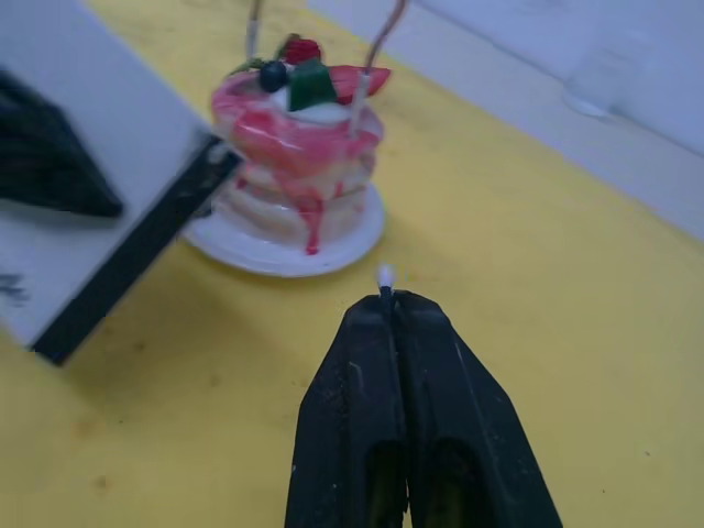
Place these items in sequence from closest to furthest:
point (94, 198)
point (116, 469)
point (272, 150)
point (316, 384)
point (316, 384)
point (94, 198)
point (116, 469)
point (272, 150)

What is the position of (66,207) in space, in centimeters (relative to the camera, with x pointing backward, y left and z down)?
(-11.6, 7.6, -1.5)

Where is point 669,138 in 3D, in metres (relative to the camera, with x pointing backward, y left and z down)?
(-0.571, -0.427, -0.167)

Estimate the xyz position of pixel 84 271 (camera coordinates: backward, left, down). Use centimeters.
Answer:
(-12.1, 7.5, 0.2)

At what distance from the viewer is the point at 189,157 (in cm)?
11.9

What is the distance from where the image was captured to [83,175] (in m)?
0.11

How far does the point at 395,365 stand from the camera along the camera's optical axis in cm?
7.0

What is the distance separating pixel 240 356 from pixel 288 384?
23 mm

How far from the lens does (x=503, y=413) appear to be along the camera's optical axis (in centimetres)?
6.5

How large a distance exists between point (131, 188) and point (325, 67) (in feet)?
0.34

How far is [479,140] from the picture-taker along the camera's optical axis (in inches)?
15.08

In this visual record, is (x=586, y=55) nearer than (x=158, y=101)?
No

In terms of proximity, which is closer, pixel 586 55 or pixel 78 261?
pixel 78 261

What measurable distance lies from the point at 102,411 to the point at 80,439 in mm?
10

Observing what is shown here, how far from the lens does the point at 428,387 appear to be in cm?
6.6

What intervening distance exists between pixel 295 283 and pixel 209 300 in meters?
0.04

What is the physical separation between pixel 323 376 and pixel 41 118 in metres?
0.10

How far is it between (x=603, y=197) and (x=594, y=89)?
0.26m

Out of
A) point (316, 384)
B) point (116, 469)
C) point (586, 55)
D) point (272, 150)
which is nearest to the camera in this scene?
point (316, 384)

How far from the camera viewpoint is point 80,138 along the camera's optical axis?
11.7 centimetres

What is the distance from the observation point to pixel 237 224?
0.697 feet

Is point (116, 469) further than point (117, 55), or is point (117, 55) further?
point (116, 469)

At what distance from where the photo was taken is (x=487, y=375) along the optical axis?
0.07 m
